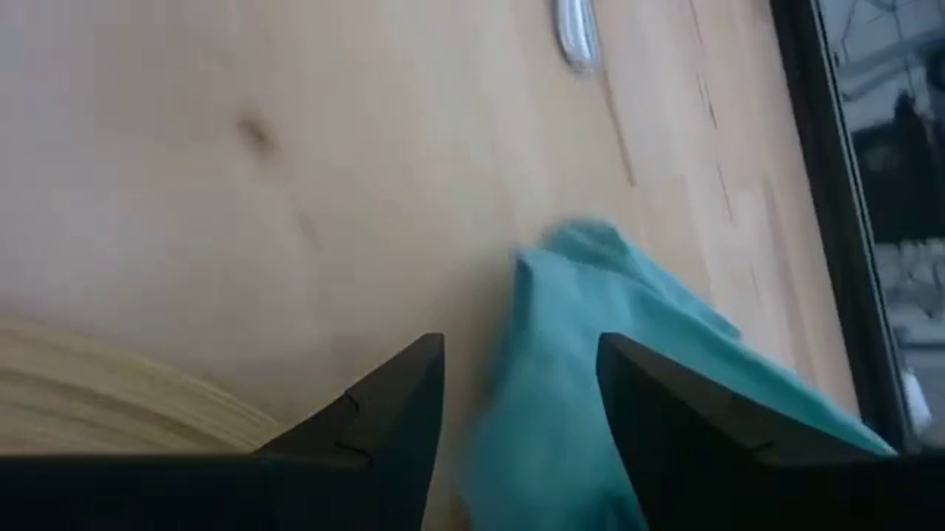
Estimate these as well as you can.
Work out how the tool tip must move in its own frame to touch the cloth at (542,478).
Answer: 6 mm right, 37 mm down, 1 mm back
